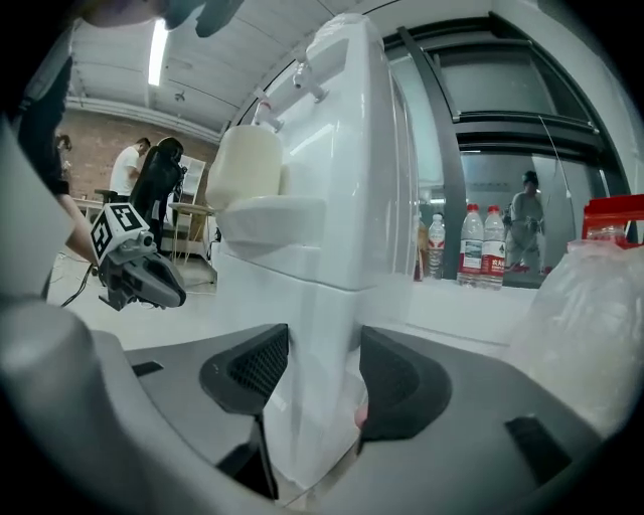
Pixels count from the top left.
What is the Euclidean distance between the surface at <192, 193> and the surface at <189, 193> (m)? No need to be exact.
They're about 0.07 m apart.
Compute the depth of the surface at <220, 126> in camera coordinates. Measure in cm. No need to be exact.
The camera is 244 cm from the surface at <220, 126>.
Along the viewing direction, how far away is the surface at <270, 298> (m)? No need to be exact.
It's roughly 0.14 m from the lens.
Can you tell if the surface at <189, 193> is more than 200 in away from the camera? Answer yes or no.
No
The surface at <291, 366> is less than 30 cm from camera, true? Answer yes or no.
Yes
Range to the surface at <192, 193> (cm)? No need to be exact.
I'd say 246 cm.
